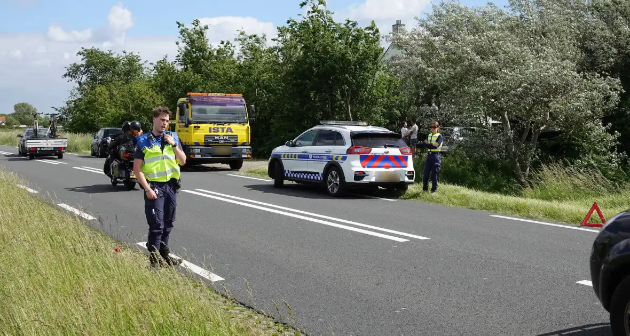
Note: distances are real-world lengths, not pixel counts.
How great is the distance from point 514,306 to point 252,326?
2.27 m

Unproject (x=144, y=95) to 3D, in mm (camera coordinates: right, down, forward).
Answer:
(-11945, -5119, 45406)

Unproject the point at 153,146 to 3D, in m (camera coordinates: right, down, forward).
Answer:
(-1.68, -0.22, 6.72)

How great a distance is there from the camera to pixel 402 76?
2612 cm

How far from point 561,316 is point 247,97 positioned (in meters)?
29.4

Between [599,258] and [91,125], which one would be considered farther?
[91,125]

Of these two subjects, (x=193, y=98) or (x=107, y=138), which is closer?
(x=193, y=98)

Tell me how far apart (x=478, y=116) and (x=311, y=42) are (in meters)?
9.17

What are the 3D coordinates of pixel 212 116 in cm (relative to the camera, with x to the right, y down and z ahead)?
(-362, -184, 2289)

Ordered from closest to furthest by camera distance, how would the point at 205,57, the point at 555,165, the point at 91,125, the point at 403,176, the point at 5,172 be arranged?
the point at 403,176
the point at 5,172
the point at 555,165
the point at 205,57
the point at 91,125

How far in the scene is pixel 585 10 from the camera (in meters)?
24.5

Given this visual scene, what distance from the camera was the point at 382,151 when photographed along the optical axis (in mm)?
14086

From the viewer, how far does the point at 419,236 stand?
29.7 ft

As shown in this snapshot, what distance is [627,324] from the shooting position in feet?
12.8

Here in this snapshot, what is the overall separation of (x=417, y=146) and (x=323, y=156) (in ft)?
41.3

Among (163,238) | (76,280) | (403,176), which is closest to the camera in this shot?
(76,280)

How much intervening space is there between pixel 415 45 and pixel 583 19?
21.5 ft

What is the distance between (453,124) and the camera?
78.4ft

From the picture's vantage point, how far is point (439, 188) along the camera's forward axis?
14.5 meters

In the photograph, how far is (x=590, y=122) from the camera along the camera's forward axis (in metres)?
20.9

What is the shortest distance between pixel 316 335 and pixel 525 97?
17005 mm

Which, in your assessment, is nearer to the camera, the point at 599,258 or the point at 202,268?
the point at 599,258

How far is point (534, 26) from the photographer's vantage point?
2278 centimetres
